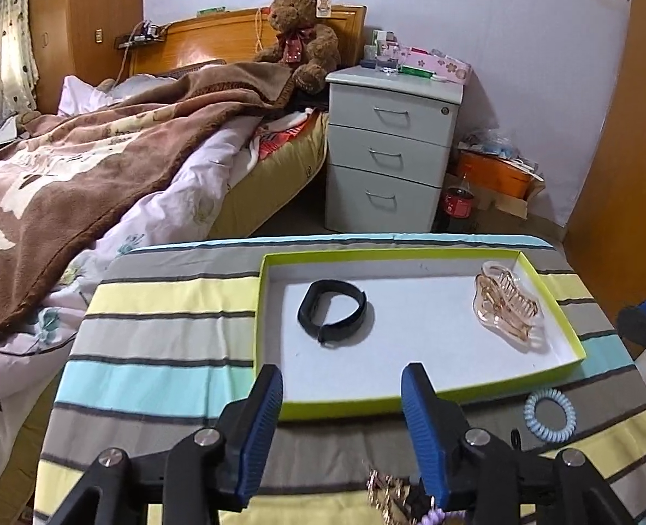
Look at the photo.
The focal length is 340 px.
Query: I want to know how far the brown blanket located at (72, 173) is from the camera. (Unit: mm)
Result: roughly 692mm
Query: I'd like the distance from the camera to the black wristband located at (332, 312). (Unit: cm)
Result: roughly 30.0cm
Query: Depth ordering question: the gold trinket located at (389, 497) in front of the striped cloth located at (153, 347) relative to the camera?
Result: yes
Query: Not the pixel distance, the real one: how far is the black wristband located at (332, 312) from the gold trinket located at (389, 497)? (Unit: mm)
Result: roughly 167mm
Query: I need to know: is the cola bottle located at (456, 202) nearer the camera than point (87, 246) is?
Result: no
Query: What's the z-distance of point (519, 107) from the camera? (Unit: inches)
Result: roughly 43.4in
